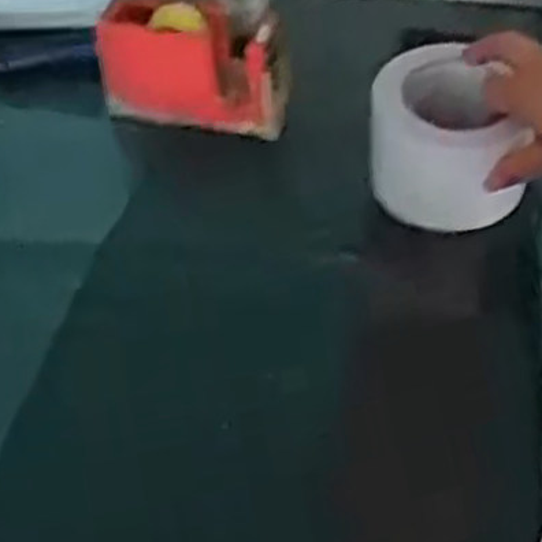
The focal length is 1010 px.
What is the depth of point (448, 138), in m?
0.696
